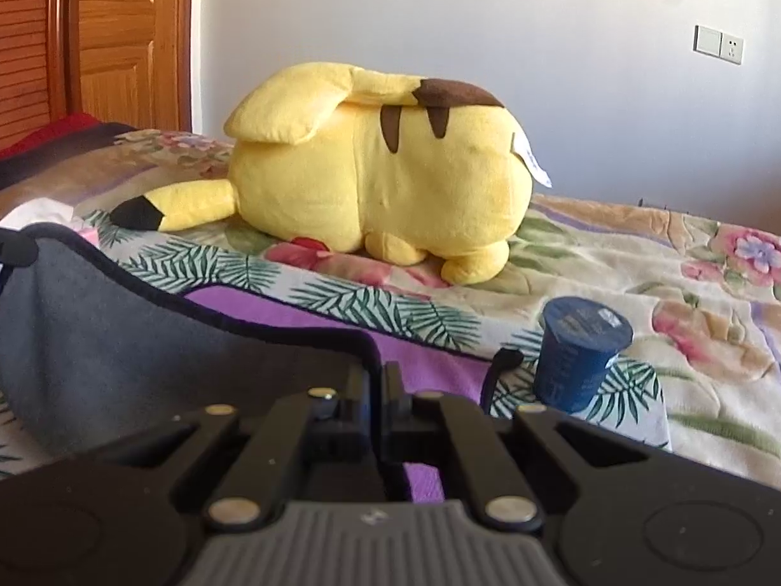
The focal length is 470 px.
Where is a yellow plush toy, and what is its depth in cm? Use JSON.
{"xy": [402, 167], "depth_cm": 51.2}
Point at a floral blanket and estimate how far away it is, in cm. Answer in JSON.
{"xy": [727, 308], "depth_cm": 47.2}
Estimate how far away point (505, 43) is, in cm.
130.3
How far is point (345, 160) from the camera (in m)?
0.527
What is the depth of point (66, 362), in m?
0.192
